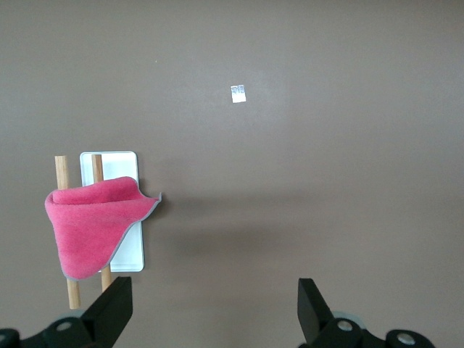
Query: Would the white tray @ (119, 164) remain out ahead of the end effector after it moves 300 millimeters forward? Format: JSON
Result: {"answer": true}
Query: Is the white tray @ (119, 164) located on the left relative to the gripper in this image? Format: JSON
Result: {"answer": true}
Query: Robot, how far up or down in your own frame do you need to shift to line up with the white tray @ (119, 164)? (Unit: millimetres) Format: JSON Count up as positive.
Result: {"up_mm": 53}
